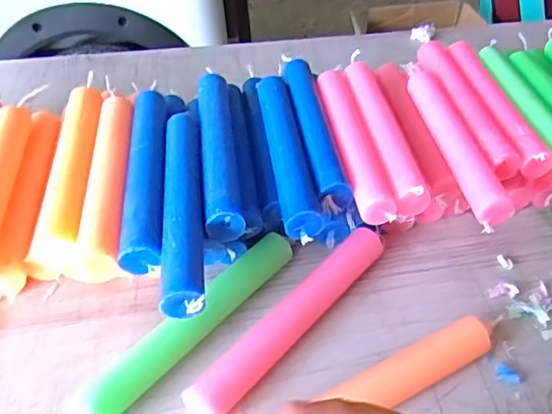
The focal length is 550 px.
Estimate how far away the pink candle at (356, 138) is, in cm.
48.5
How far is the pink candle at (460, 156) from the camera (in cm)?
47.9
